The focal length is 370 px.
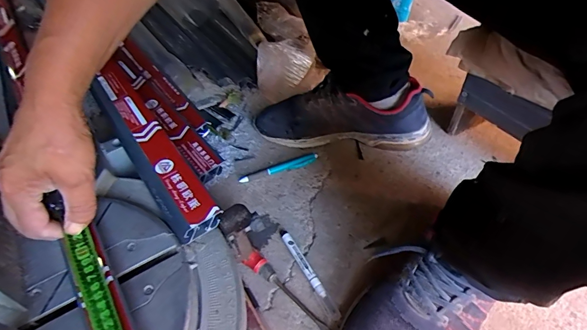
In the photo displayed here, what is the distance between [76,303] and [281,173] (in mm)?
330

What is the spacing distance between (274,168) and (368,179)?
0.495 feet

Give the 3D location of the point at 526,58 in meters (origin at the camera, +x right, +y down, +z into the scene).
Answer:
(0.278, -0.127, 0.459)

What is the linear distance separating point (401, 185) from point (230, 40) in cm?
46.9

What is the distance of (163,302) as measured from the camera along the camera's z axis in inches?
13.91

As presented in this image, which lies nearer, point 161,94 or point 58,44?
point 58,44

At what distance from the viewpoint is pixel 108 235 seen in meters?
0.40

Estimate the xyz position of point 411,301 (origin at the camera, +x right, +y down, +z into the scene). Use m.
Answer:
(0.124, 0.144, 0.397)

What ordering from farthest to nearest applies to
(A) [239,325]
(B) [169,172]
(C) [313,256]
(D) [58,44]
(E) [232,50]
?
1. (E) [232,50]
2. (C) [313,256]
3. (B) [169,172]
4. (A) [239,325]
5. (D) [58,44]

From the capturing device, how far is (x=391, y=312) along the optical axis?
0.40 m

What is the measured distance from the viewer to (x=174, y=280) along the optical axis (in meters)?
0.37

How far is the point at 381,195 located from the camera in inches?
22.45

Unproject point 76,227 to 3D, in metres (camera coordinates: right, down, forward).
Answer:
(-0.212, 0.060, 0.355)

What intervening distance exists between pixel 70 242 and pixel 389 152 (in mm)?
471

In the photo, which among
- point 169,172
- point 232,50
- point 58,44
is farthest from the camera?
point 232,50

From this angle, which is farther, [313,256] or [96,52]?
[313,256]

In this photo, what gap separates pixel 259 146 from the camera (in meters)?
0.64

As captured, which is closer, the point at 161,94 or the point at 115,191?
the point at 115,191

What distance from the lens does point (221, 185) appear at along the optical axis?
58.5 centimetres

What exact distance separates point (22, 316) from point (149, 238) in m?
0.13

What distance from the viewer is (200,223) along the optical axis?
0.40 metres

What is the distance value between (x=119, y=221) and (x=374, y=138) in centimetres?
40.0

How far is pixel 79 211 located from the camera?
346 mm
